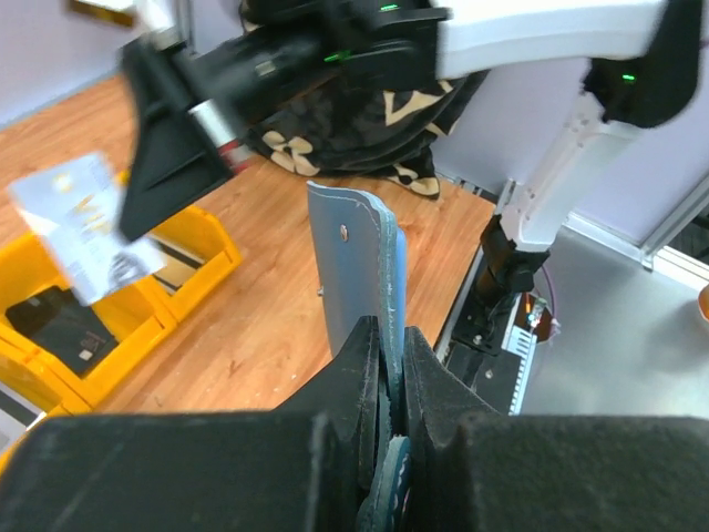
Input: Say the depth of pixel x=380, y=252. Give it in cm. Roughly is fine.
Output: 13 cm
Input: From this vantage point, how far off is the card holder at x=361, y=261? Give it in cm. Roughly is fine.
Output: 15 cm
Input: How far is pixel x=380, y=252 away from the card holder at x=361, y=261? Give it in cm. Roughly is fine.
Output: 2 cm
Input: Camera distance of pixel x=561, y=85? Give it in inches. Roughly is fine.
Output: 30 in
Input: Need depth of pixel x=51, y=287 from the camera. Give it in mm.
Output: 589 mm
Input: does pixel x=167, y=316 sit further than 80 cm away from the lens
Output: nope
